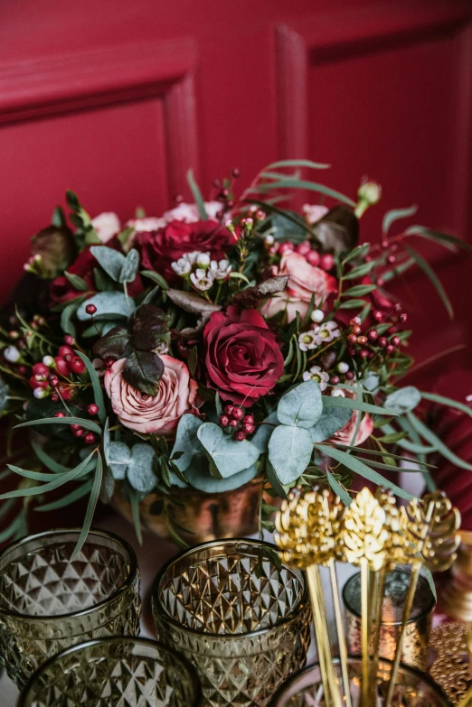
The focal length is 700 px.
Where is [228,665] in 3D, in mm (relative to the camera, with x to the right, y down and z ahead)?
(-5, 185, 414)

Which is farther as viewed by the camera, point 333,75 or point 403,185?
point 403,185

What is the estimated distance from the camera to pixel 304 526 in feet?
1.03

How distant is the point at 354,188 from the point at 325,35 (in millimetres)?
247

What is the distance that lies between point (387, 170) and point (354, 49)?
220mm

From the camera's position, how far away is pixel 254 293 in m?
0.51

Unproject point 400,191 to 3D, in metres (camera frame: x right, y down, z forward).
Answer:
(0.29, -0.29, 1.24)

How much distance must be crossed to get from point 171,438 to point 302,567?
9.4 inches

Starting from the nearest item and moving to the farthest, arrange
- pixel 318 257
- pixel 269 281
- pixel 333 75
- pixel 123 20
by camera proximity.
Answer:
pixel 269 281
pixel 318 257
pixel 123 20
pixel 333 75

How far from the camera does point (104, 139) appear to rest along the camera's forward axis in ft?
2.49

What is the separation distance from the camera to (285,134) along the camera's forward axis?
0.99 m

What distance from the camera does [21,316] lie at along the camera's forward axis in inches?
23.0

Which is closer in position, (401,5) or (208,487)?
(208,487)

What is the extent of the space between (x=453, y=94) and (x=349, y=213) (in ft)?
2.55

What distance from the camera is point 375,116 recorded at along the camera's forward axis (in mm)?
1147

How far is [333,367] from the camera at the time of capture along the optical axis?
0.57m

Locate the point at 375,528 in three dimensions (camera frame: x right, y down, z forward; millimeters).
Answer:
(61, 77, 306)

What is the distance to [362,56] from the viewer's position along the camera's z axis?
3.56 ft

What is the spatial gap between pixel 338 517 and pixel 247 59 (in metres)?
0.74

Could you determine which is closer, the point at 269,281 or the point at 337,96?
the point at 269,281

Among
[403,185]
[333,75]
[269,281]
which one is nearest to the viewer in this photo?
[269,281]

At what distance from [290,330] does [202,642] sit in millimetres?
246

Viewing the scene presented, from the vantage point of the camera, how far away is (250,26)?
890mm
